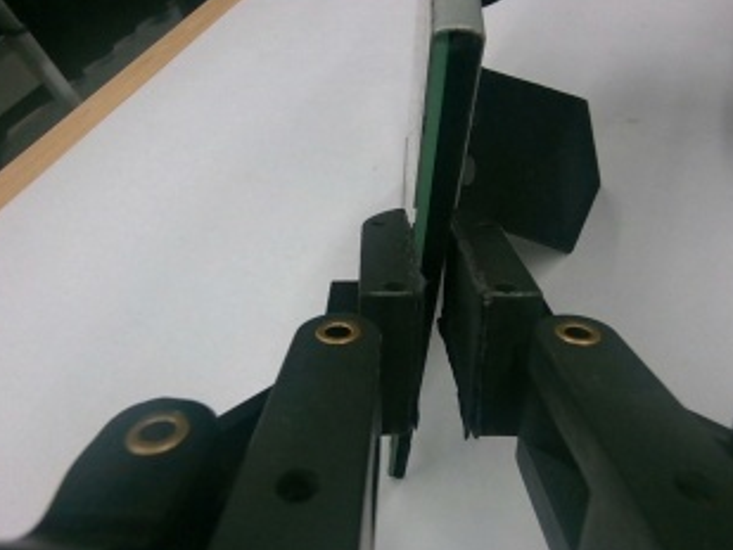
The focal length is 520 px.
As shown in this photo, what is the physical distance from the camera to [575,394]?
0.06 metres

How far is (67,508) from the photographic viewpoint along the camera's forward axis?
0.05 metres

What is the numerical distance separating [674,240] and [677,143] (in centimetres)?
6.7

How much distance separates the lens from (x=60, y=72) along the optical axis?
1.73 m

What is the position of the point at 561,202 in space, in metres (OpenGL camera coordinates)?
(0.084, 0.031, -0.219)

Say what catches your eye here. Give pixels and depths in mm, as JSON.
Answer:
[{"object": "stand leg", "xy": [532, 160], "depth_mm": 214}]

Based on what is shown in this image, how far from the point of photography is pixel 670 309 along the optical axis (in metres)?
0.19

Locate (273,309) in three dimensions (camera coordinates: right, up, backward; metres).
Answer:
(-0.043, -0.016, -0.245)

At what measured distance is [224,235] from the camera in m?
0.29

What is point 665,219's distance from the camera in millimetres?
221

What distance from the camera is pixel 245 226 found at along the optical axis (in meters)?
0.29

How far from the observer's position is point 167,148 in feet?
1.19

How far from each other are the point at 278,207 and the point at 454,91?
225 mm

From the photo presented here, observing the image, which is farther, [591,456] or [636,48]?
[636,48]

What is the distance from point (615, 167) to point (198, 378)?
0.727 feet

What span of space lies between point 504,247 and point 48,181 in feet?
1.23

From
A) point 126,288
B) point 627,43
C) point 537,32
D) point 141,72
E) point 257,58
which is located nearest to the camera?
point 126,288

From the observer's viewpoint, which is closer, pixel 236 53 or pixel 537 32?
pixel 537 32
